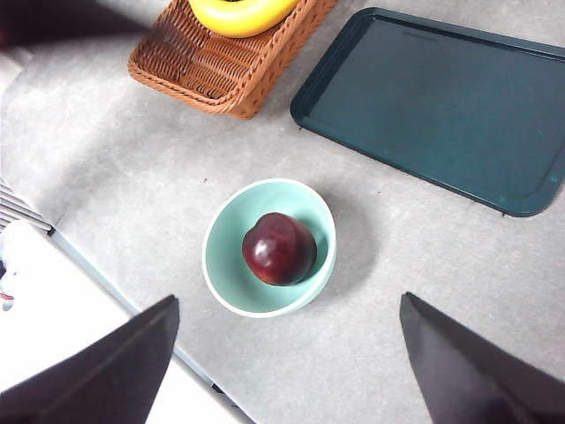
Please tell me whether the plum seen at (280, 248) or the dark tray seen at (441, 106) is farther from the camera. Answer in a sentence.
Of the plum seen at (280, 248) and the dark tray seen at (441, 106), the one sitting further away is the dark tray.
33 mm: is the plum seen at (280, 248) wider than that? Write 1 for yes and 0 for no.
1
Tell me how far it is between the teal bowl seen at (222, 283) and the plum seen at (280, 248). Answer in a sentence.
Taking depth into account, the teal bowl seen at (222, 283) and the plum seen at (280, 248) are 64 mm apart.
